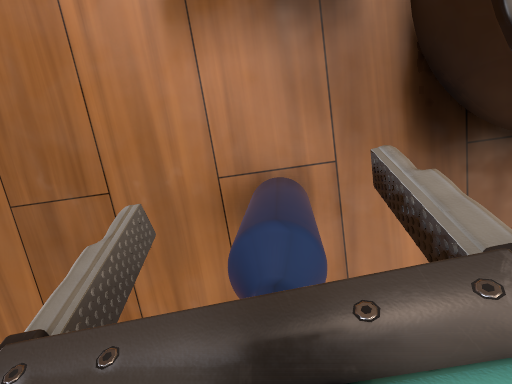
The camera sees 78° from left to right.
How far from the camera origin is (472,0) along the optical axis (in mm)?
184

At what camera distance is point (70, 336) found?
6.9 centimetres

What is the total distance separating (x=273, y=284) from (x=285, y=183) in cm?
14.8

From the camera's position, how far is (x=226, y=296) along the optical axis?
0.354 metres

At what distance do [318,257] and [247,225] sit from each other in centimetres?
4.7

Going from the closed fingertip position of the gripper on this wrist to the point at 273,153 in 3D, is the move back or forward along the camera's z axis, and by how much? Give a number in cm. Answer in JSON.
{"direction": "forward", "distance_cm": 16.0}

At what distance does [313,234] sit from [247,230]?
0.127 ft

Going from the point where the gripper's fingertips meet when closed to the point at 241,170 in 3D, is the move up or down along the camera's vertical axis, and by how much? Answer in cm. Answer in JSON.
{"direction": "up", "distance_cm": 2.3}

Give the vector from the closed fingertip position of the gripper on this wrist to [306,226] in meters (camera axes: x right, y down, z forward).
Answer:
(0.030, 0.019, 0.035)

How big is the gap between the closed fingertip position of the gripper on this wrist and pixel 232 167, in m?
0.170

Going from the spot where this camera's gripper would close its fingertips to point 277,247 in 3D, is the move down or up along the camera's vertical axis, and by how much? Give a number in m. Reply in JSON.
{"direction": "down", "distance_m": 0.028}

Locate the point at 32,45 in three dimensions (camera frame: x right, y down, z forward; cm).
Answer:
(-21.9, -14.4, 30.9)

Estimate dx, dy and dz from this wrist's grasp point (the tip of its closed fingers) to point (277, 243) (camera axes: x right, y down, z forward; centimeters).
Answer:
(1.1, 2.6, 1.4)

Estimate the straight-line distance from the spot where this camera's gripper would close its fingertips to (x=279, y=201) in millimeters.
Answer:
72

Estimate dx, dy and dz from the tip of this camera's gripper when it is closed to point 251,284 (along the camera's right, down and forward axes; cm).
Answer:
(-0.2, 4.4, 0.2)

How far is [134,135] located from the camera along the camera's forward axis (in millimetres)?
321

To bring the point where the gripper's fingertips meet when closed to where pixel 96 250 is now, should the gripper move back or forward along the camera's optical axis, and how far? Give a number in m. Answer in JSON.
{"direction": "back", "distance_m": 0.030}

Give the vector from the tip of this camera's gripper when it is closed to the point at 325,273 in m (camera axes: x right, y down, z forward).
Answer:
(0.040, 0.045, 0.026)

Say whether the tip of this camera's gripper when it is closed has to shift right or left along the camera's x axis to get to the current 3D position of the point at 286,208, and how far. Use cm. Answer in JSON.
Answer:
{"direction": "right", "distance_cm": 2.0}

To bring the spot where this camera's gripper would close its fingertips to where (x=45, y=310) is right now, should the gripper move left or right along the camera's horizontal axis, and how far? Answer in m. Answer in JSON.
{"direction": "left", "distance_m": 0.066}
